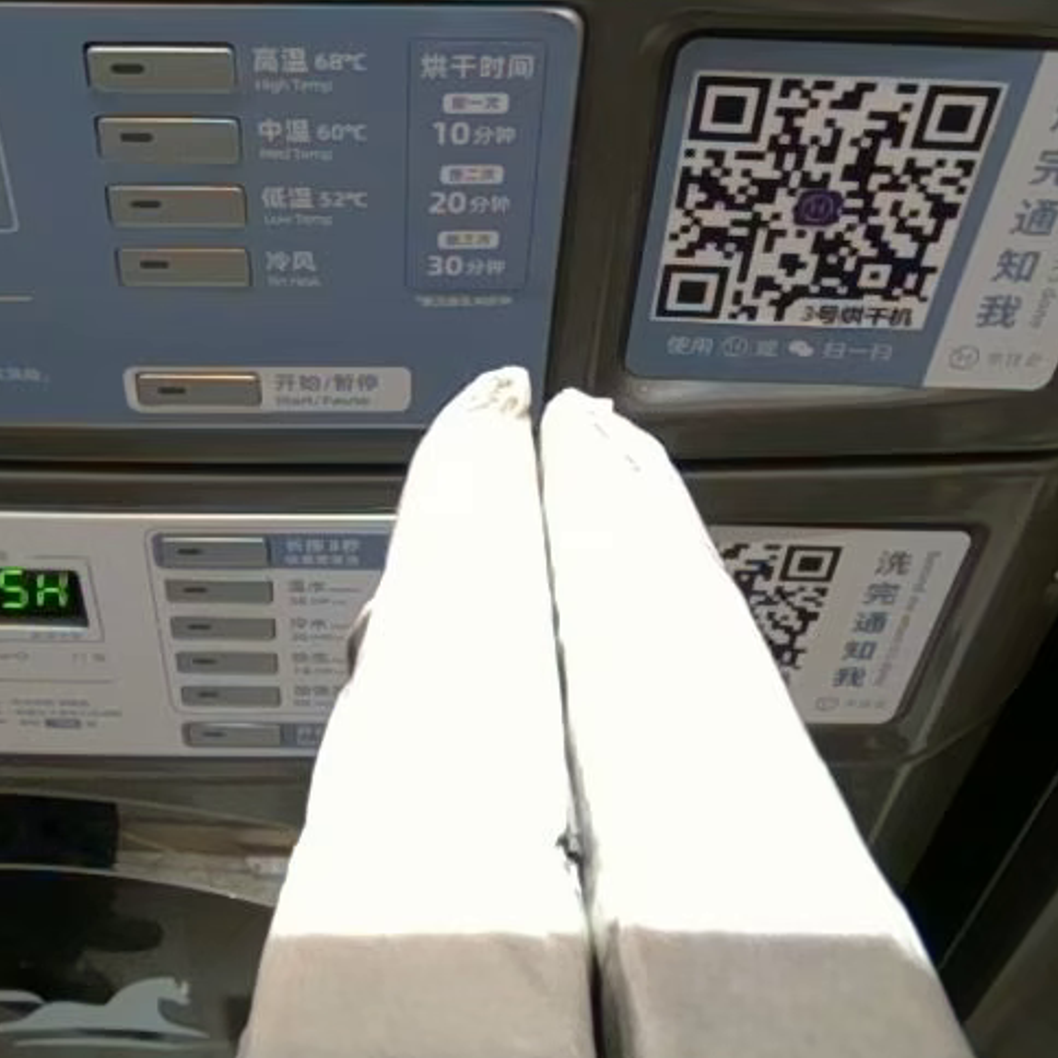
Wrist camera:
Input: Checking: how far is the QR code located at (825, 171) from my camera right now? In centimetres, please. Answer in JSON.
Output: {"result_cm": 29.0}
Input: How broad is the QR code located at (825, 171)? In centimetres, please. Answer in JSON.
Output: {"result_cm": 6.1}
